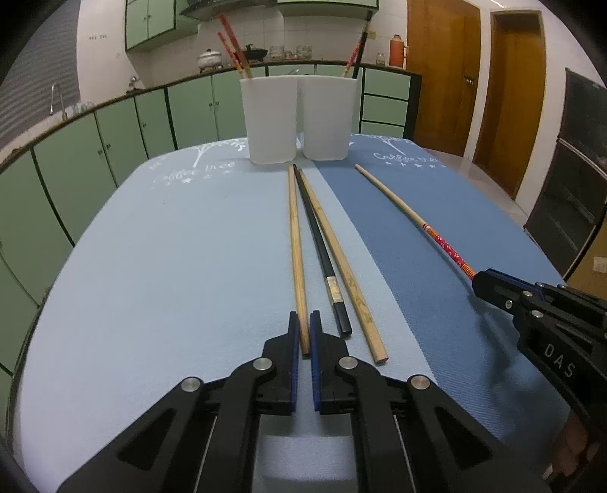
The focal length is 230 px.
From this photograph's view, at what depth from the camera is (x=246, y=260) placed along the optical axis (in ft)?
0.552

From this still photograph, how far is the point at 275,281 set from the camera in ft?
0.504

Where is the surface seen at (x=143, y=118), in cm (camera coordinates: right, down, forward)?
(-124.8, -108.8, 124.3)

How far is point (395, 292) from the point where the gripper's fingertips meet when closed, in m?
0.065

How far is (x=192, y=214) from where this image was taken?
0.710 feet

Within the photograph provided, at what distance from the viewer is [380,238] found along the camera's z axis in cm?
18.6

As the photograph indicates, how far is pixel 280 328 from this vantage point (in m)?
0.129

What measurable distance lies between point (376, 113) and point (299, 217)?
1822 millimetres

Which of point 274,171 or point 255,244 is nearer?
point 255,244

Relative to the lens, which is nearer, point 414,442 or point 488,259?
point 414,442

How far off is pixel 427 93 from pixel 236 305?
2.682 meters

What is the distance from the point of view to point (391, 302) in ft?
0.461

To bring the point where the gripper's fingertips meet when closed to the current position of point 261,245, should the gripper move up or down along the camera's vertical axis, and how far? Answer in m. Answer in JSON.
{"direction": "up", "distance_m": 0.045}

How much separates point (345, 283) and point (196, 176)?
0.252 meters

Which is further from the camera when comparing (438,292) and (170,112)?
(170,112)

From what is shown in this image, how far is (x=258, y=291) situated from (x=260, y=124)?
0.223m

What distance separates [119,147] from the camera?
1075mm

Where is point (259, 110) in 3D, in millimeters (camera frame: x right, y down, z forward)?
(-54, -184, 244)

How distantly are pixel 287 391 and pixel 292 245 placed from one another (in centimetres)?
11.9

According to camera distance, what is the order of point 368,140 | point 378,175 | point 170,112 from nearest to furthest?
point 378,175 → point 368,140 → point 170,112

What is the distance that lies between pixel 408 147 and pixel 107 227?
509 mm

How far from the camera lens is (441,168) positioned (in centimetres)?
32.2

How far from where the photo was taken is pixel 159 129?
1488 millimetres

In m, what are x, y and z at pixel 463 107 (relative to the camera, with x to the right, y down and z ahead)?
(1.766, -1.656, 1.696)

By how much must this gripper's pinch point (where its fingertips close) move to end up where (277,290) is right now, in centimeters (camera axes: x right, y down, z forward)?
(-1.7, -1.4, 1.9)

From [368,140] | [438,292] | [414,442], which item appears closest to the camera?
[414,442]

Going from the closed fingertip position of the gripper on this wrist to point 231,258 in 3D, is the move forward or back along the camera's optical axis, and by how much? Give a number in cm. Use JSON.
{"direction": "forward", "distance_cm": 4.0}
